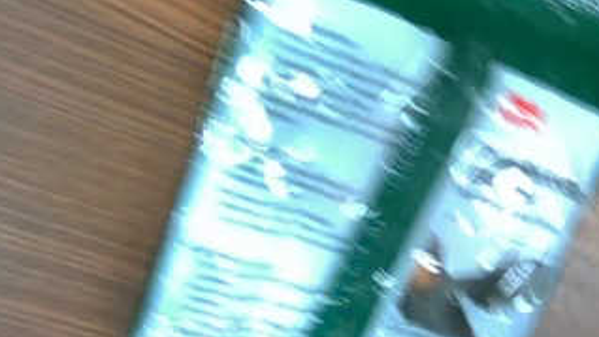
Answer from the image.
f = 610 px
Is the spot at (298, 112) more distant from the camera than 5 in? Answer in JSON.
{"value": true}

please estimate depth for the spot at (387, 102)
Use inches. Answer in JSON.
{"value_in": 7.0}

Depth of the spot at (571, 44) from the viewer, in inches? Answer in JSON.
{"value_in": 7.6}

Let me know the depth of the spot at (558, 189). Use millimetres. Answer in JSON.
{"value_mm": 201}

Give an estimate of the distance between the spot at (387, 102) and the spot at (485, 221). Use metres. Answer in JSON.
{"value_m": 0.051}

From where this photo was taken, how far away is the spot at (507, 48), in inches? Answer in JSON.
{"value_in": 7.3}

